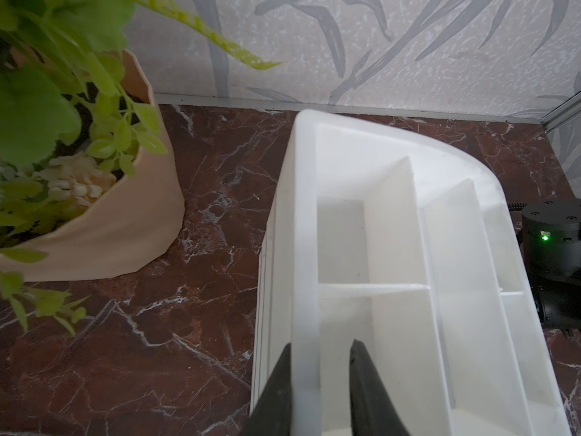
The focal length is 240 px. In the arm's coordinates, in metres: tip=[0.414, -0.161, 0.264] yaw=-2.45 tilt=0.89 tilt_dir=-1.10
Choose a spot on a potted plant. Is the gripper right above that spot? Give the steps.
Potted plant: pixel (80, 198)
Going straight down, the gripper lands at: (275, 333)
Error right in the image ≈ -0.145 m
Error up in the image ≈ 0.081 m
Image right, in the arm's axes = (cos(yaw), sin(yaw)) = (cos(-2.45), sin(-2.45)) = (-0.770, -0.638)
Image up, in the arm's axes = (-sin(yaw), cos(yaw)) = (0.638, -0.770)
Move = error right × image right + error up × image up = -0.145 × (-0.770, -0.638) + 0.081 × (0.638, -0.770) = (0.163, 0.030) m
New position = tip + move = (0.414, -0.161) + (0.163, 0.030) = (0.577, -0.131) m
Distance to move = √(0.163² + 0.030²) = 0.166 m
Lined up (within 0.02 m)? 0.166 ≥ 0.02, so no
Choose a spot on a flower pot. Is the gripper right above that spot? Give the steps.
Flower pot: pixel (126, 230)
Going straight down, the gripper lands at: (275, 333)
Error right in the image ≈ -0.136 m
Error up in the image ≈ 0.077 m
Image right, in the arm's axes = (cos(yaw), sin(yaw)) = (cos(-2.45), sin(-2.45)) = (-0.770, -0.638)
Image up, in the arm's axes = (-sin(yaw), cos(yaw)) = (0.638, -0.770)
Move = error right × image right + error up × image up = -0.136 × (-0.770, -0.638) + 0.077 × (0.638, -0.770) = (0.154, 0.027) m
New position = tip + move = (0.414, -0.161) + (0.154, 0.027) = (0.568, -0.134) m
Distance to move = √(0.154² + 0.027²) = 0.156 m
Lined up (within 0.02 m)? 0.156 ≥ 0.02, so no
